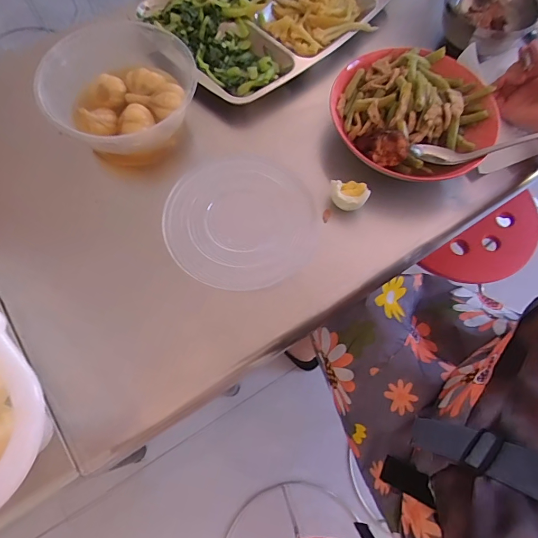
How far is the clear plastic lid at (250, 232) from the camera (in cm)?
45.7
